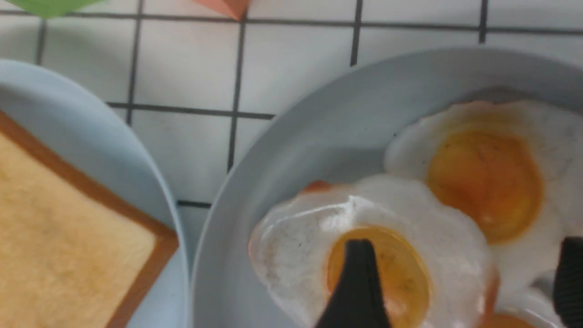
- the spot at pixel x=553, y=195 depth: 5.7 in.
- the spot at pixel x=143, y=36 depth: 7.5 in.
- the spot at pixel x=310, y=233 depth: 6.5 in.
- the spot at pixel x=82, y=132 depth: 7.4 in.
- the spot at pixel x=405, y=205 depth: 6.0 in.
